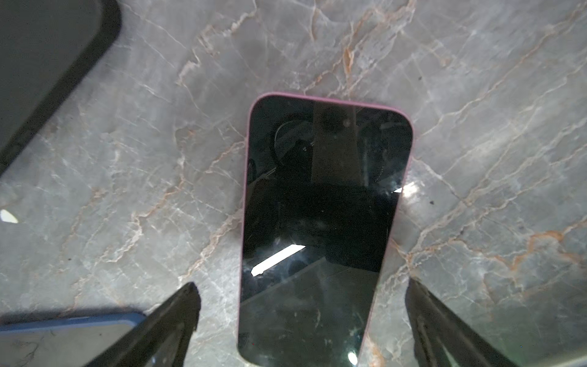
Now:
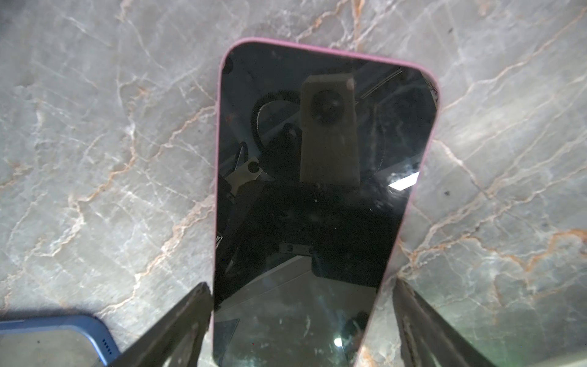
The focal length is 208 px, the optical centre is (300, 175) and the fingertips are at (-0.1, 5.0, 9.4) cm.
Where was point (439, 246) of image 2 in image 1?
[430, 248]
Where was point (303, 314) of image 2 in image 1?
[314, 308]
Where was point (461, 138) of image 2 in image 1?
[438, 158]
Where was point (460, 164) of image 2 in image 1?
[440, 179]
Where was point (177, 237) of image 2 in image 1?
[213, 244]
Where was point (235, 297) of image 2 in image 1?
[257, 293]
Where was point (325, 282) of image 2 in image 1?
[334, 278]
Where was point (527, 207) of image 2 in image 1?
[503, 213]
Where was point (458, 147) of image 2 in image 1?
[437, 165]
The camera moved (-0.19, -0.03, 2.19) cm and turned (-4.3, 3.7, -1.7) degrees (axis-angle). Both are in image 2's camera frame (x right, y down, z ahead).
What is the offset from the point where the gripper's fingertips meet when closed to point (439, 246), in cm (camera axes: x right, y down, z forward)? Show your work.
Match in image 1: (430, 248)
Lens distortion: small
With the camera's turn undone = (430, 248) rotated by (4.3, -3.7, 1.7) degrees = (407, 232)
Disparity in x = 407 - 439 = -32 px
Pixels from centre = 407 - 300 = 107 px
Depth = (focal length * move right - pixels from centre * move ahead) / disparity = (208 * (-0.19) - 107 * 2.19) / (-32) = (-39.52 - 234.33) / (-32) = -273.85 / (-32) = 8.6 cm
Right of the camera ≈ 5.7 cm
Down from the camera ≈ 2.7 cm
Offset = (right, down, depth) - fingertips = (5.7, 2.7, 8.6) - (-0.1, 5.0, 9.4) = (5.8, -2.3, -0.8) cm
Between the fingers? no
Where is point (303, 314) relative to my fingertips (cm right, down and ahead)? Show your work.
Match in image 1: (314, 308)
Lens distortion: small
With the camera's turn undone = (314, 308) rotated by (4.3, -3.7, 1.7) degrees = (297, 287)
Disparity in y = 287 - 314 = -27 px
Pixels from centre = 287 - 175 = 112 px
Depth = (focal length * move down - pixels from centre * move ahead) / disparity = (208 * (-0.03) - 112 * 2.19) / (-27) = (-6.24 - 245.28) / (-27) = -251.52 / (-27) = 9.3 cm
Right of the camera ≈ 0.1 cm
Down from the camera ≈ 5.8 cm
Offset = (right, down, depth) - fingertips = (0.1, 5.8, 9.3) - (-0.1, 5.0, 9.4) = (0.2, 0.8, -0.1) cm
Between the fingers? yes
